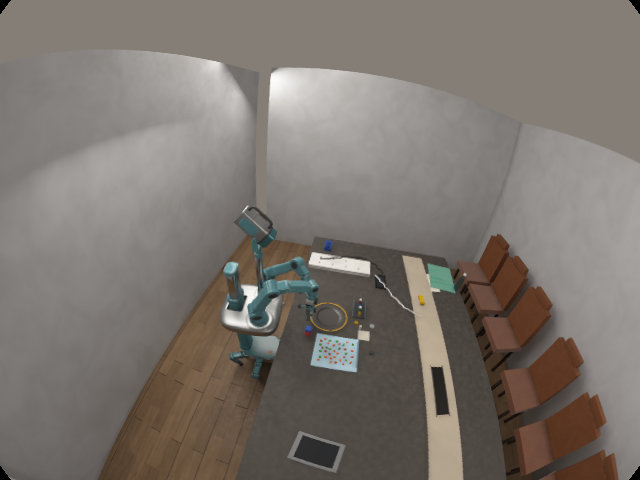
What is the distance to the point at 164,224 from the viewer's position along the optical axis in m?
1.981

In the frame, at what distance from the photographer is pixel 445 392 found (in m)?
1.328

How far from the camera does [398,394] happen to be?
53.57 inches

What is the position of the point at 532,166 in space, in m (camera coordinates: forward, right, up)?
(2.258, 3.002, 1.038)

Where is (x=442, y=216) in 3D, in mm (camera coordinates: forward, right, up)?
(3495, 2005, 385)

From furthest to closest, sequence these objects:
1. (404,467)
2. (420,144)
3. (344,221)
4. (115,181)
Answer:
(344,221) → (420,144) → (115,181) → (404,467)

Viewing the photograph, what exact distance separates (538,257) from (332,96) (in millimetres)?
3498

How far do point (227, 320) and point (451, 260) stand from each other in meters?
3.870

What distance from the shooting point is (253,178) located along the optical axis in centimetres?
408.3

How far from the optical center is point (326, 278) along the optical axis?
7.799 ft

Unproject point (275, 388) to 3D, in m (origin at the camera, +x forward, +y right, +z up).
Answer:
(1.355, -0.300, -1.001)

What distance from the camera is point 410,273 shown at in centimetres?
254.1

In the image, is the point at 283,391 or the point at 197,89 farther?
the point at 197,89

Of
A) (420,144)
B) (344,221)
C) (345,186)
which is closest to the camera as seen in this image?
(420,144)

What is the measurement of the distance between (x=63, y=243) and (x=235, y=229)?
287.5 centimetres

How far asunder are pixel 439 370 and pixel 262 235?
1668 millimetres

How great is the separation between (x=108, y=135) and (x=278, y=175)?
2.661 metres

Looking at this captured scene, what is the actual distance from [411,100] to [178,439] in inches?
185.65

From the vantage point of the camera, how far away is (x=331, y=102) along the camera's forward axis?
2891mm

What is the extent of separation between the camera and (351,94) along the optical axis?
9.152 ft

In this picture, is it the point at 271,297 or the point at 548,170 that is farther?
the point at 548,170

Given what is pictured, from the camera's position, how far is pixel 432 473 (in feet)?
2.683
